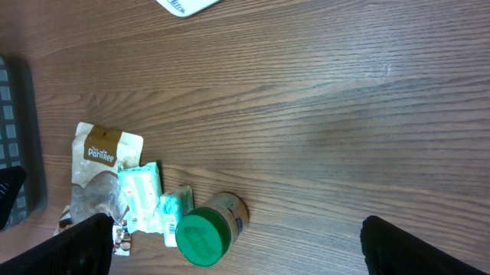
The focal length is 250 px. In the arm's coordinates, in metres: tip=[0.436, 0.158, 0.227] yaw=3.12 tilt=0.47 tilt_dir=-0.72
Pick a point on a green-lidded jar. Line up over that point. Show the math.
Green-lidded jar: at (210, 228)
Where the gripper would land: (311, 142)
Gap right in the picture ≈ -0.101 m
Gap up in the picture ≈ -0.096 m
Picture right, in the arm's axes = (cos(yaw), sin(yaw)) = (cos(3.12), sin(3.12)) = (-1.000, 0.022)
Picture up, in the arm's axes = (-sin(yaw), cos(yaw)) = (-0.022, -1.000)
Move = gap right × picture right + gap up × picture up = -0.101 × (-1.000, 0.022) + (-0.096) × (-0.022, -1.000) = (0.103, 0.094) m
Goal = tip + move = (0.436, 0.158) + (0.103, 0.094) = (0.539, 0.252) m
Distance to move = √(0.103² + 0.094²) = 0.139 m
Lined up to begin with (within 0.02 m)? 0.139 ≥ 0.02, so no
